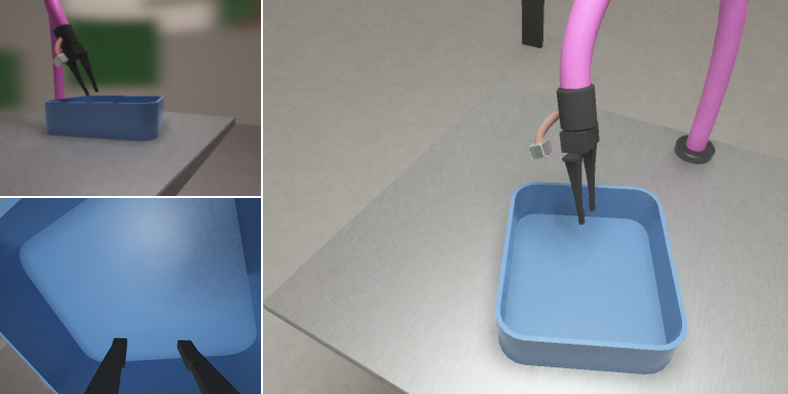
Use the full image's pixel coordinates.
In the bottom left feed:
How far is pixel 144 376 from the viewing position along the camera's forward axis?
25.4 cm

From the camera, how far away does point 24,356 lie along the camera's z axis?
233 mm

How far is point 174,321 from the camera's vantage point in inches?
8.82

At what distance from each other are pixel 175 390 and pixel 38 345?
0.220 metres

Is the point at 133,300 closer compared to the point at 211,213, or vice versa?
the point at 211,213

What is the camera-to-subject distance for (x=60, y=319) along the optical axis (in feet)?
0.981

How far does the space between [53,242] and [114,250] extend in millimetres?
92

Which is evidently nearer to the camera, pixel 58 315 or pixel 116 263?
pixel 116 263

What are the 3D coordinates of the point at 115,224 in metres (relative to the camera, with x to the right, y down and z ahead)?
(-0.017, -0.083, 0.182)

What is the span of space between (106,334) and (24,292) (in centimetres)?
15.2

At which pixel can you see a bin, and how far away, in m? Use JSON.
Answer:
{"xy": [132, 288], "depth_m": 0.218}

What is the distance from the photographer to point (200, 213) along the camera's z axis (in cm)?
15.2

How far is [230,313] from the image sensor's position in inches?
7.64

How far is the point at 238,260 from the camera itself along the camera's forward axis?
0.163 metres

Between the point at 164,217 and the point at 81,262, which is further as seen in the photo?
the point at 81,262

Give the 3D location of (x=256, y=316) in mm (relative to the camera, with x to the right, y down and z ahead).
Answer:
(142, 23, 177)

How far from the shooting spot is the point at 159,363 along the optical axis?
0.868 feet

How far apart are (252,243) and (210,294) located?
2.99 inches
